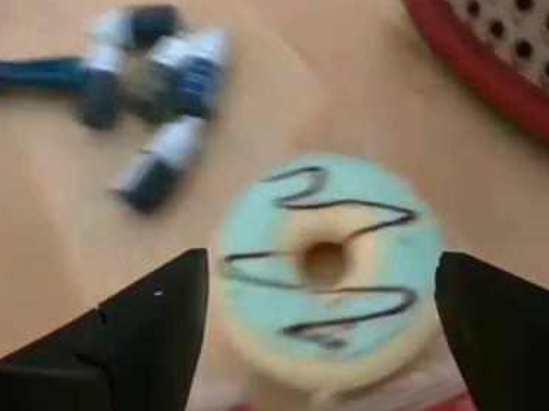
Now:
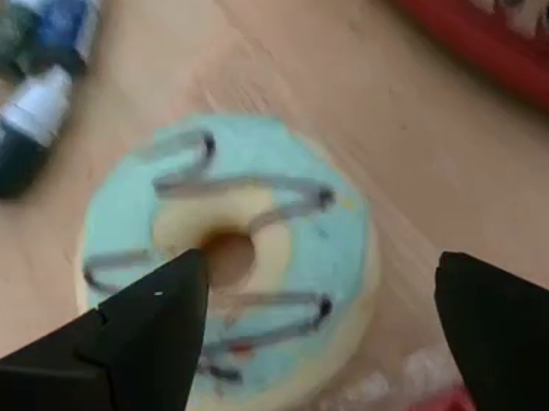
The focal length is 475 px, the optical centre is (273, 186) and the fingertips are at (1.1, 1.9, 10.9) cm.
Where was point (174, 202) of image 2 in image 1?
[290, 216]
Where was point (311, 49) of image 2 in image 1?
[389, 109]
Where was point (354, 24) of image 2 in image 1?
[421, 91]
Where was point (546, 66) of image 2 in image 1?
out of view
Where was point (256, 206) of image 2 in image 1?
[355, 221]
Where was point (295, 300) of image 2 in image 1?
[387, 291]
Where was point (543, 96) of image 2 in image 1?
out of view
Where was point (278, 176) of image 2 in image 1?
[372, 200]
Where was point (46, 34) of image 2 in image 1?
[183, 90]
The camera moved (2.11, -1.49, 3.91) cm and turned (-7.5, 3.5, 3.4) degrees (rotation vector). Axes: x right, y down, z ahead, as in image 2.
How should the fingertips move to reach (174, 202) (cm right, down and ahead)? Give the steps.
In image 1: (290, 216)
Lens distortion: small
With the camera's turn undone = (290, 216) rotated by (7.5, -3.5, -3.4) degrees = (261, 154)
Shift in x = 261 - 174 = 87 px
Pixels from centre = 261 - 273 = -12 px
Depth = (focal length * move right - pixels from centre * move ahead) / shift = (475 * 2.11 - (-12) * 3.91) / 87 = (1002.25 - (-46.92)) / 87 = 1049.17 / 87 = 12.1 cm
Right of the camera = (x - centre x) * depth / focal length = (174 - 273) * 12.1 / 475 = -2.5 cm
Down from the camera = (y - centre y) * depth / focal length = (202 - 186) * 12.1 / 475 = 0.4 cm
Offset = (right, down, depth) - fingertips = (-2.5, 0.4, 12.1) - (1.1, 1.9, 10.9) = (-3.6, -1.5, 1.2) cm
Would the fingertips close on that exact spot? no
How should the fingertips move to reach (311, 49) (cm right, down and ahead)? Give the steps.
In image 1: (389, 109)
Lens distortion: small
With the camera's turn undone = (389, 109) rotated by (7.5, -3.5, -3.4) degrees = (355, 39)
Shift in x = 355 - 311 = 44 px
Pixels from centre = 355 - 273 = 82 px
Depth = (focal length * move right - pixels from centre * move ahead) / shift = (475 * 2.11 - 82 * 3.91) / 44 = (1002.25 - 320.62) / 44 = 681.63 / 44 = 15.5 cm
Right of the camera = (x - centre x) * depth / focal length = (311 - 273) * 15.5 / 475 = 1.2 cm
Down from the camera = (y - centre y) * depth / focal length = (49 - 186) * 15.5 / 475 = -4.5 cm
Offset = (right, down, depth) - fingertips = (1.2, -4.5, 15.5) - (1.1, 1.9, 10.9) = (0.1, -6.4, 4.6) cm
Would the fingertips close on that exact spot? no
